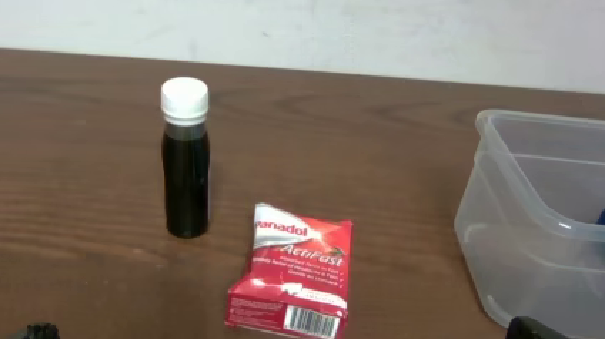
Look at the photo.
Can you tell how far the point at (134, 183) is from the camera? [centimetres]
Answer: About 37 centimetres
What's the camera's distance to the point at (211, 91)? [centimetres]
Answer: About 51 centimetres
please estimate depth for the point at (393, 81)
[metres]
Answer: About 0.61 metres
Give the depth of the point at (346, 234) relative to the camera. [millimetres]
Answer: About 309 millimetres
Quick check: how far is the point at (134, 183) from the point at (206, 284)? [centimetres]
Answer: About 12 centimetres
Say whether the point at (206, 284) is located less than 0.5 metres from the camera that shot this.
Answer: Yes
